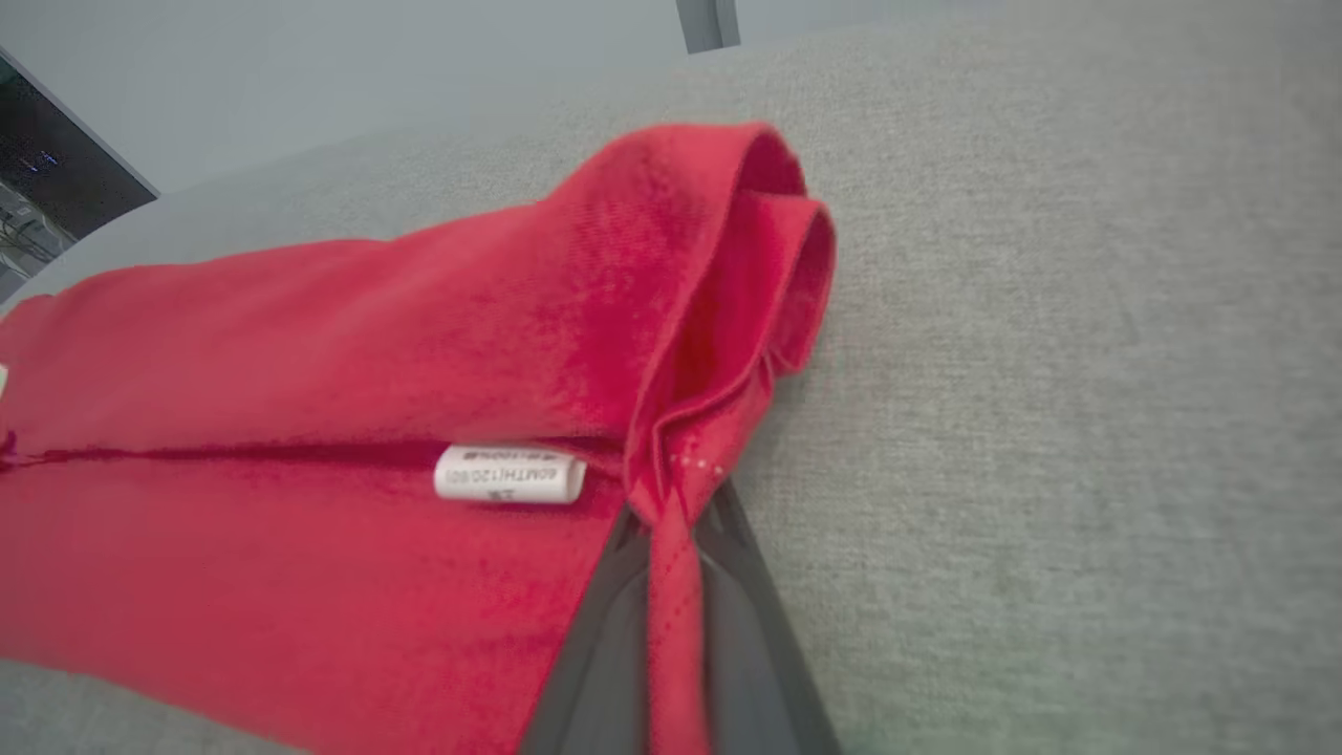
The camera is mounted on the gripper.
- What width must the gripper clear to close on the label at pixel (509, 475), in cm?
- 1.1 cm
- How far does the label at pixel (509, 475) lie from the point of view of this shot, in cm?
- 9.6 cm
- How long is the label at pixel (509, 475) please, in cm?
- 2.9 cm
